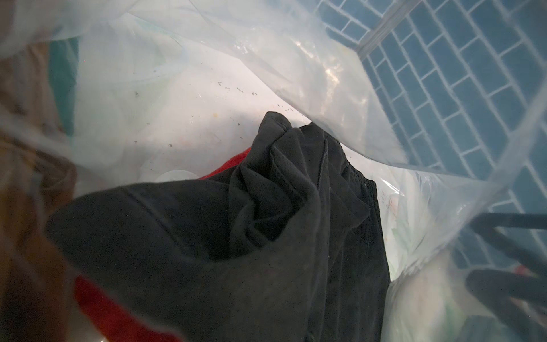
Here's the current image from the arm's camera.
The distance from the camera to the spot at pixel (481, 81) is 45 centimeters.
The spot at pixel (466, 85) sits 47 centimeters from the camera.
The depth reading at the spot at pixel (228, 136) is 25 centimeters.
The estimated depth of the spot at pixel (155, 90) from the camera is 22 centimeters.
